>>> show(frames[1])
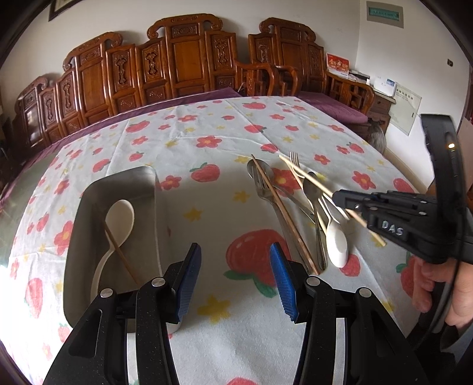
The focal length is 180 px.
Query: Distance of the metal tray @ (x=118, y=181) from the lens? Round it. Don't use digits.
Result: Nine inches.
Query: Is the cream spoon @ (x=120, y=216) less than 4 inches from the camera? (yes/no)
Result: No.
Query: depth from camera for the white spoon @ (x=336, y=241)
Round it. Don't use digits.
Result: Eight inches.
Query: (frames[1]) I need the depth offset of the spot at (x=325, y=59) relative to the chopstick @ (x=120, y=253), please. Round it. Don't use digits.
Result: Thirty-six inches.
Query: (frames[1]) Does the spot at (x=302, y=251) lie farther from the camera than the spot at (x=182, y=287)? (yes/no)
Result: Yes.
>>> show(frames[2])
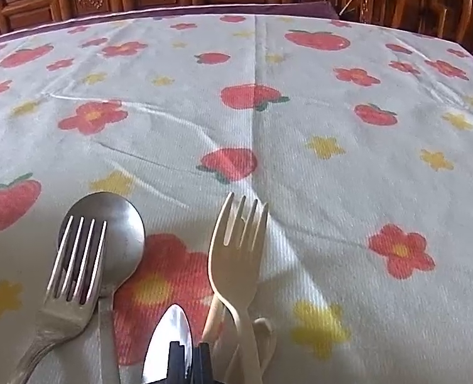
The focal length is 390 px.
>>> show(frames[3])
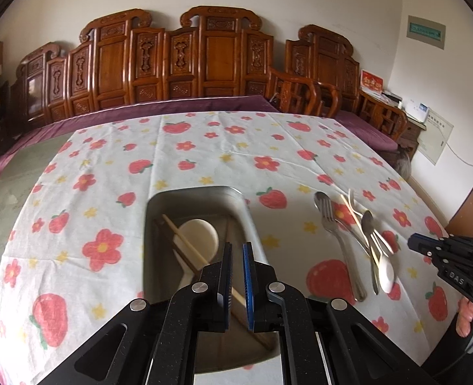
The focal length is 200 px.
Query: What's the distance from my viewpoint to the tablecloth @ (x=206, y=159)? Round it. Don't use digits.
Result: Sixteen inches.
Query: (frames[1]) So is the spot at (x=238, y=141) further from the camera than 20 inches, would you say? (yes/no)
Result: No.
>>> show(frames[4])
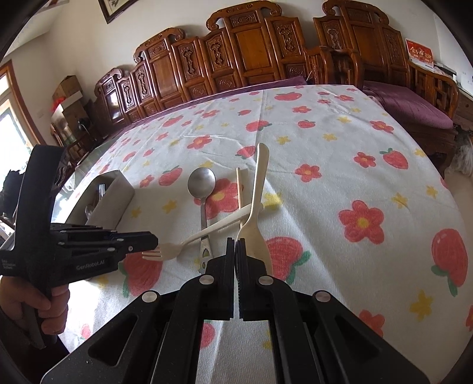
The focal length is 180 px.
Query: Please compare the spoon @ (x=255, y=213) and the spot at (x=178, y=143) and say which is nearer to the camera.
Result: The spoon @ (x=255, y=213).
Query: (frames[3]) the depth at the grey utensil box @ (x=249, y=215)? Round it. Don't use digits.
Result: Nine inches.
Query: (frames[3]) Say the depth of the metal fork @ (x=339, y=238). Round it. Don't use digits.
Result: Eleven inches.
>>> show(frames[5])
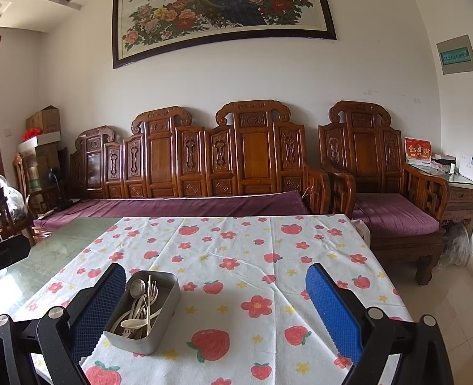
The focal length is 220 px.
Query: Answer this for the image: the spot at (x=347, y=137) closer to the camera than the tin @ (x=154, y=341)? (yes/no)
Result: No.
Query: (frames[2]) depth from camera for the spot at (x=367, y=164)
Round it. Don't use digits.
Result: Nine inches.
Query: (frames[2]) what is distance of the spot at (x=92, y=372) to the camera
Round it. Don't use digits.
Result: Five inches.
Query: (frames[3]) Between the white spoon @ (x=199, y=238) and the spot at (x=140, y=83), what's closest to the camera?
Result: The white spoon @ (x=199, y=238).
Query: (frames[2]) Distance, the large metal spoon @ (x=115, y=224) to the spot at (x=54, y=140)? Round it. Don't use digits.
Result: Five inches.
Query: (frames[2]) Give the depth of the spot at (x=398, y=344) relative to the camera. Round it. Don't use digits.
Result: Six inches.
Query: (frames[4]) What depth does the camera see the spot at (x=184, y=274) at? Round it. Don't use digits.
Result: Seven inches.
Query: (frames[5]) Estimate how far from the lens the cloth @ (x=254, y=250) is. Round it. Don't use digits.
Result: Twenty-six inches.
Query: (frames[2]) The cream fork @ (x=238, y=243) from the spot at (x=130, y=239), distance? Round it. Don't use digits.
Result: Two inches.
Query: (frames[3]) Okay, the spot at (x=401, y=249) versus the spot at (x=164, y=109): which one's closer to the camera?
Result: The spot at (x=401, y=249).
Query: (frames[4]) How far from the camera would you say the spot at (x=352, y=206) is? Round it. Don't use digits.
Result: Seven inches.
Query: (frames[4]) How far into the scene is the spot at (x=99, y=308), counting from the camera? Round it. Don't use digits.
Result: Six inches.
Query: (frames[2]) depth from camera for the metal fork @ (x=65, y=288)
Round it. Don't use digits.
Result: Six inches.
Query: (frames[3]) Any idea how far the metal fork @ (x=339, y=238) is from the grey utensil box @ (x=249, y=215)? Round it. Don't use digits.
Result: Six inches.
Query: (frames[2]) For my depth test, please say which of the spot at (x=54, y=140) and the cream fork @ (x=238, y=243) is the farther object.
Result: The spot at (x=54, y=140).
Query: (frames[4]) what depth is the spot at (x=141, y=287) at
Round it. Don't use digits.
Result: Seven inches.
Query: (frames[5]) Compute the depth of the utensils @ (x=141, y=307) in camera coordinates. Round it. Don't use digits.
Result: Sixteen inches.
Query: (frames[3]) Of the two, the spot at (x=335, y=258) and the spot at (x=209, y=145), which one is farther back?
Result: The spot at (x=209, y=145).
